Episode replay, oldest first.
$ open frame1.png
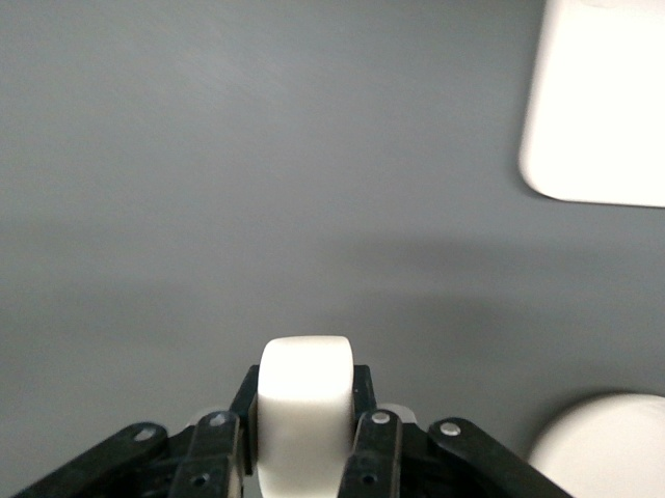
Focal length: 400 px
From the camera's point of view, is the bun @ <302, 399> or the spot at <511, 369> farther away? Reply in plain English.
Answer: Between the spot at <511, 369> and the bun @ <302, 399>, the one lying at greater depth is the spot at <511, 369>.
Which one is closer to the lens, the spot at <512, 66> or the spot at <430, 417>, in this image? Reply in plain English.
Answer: Of the spot at <512, 66> and the spot at <430, 417>, the shallower in depth is the spot at <512, 66>.
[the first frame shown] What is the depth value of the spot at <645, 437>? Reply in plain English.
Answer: The camera's distance to the spot at <645, 437> comes out to 42.7cm.
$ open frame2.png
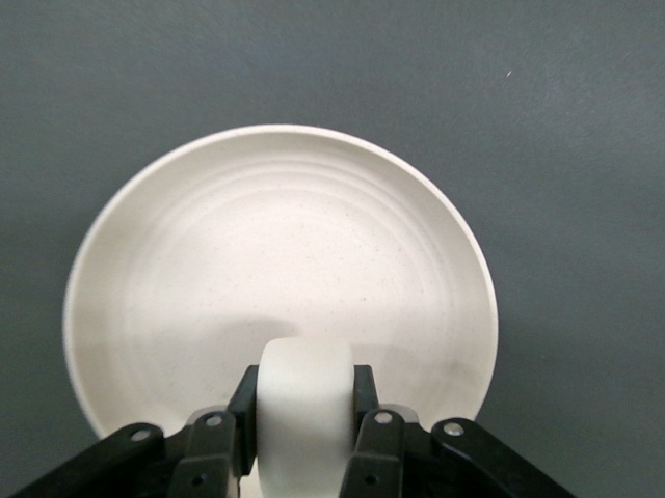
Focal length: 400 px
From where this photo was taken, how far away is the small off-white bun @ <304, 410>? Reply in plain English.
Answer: The image puts the small off-white bun @ <304, 410> at a depth of 13.3cm.
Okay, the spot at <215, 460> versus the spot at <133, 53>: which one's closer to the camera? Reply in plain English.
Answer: Depth-wise, of the spot at <215, 460> and the spot at <133, 53>, the nearer is the spot at <215, 460>.
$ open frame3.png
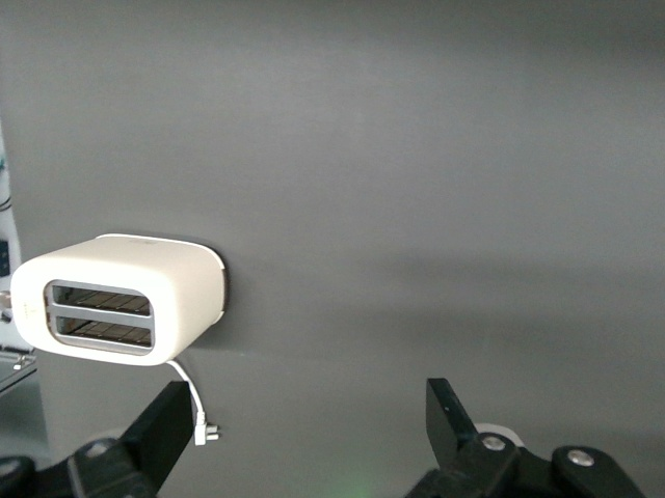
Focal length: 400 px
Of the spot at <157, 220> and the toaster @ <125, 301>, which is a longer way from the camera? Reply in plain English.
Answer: Given the spot at <157, 220> and the toaster @ <125, 301>, the farther one from the lens is the spot at <157, 220>.
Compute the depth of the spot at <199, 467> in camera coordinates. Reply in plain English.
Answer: Relative to the camera, the spot at <199, 467> sits at a depth of 73.2cm.
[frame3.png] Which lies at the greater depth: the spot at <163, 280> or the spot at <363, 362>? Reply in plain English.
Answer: When the spot at <163, 280> and the spot at <363, 362> are compared by camera distance, the farther is the spot at <363, 362>.
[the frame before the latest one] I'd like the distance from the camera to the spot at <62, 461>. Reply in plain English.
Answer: The distance from the camera to the spot at <62, 461> is 22.3cm.
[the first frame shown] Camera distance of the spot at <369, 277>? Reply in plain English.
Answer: The range from the camera to the spot at <369, 277> is 38.8cm.
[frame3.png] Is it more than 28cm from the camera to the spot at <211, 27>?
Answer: Yep
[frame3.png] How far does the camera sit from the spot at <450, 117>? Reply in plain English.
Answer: The camera depth at the spot at <450, 117> is 53.3cm.
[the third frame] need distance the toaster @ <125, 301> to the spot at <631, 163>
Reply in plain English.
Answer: The distance of the toaster @ <125, 301> from the spot at <631, 163> is about 67.7cm.
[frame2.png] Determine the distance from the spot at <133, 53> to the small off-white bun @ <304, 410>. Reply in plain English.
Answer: The direct distance between the spot at <133, 53> and the small off-white bun @ <304, 410> works out to 17.1cm.
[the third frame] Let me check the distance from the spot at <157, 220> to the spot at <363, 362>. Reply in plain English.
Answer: The distance separating the spot at <157, 220> and the spot at <363, 362> is roughly 39.2cm.
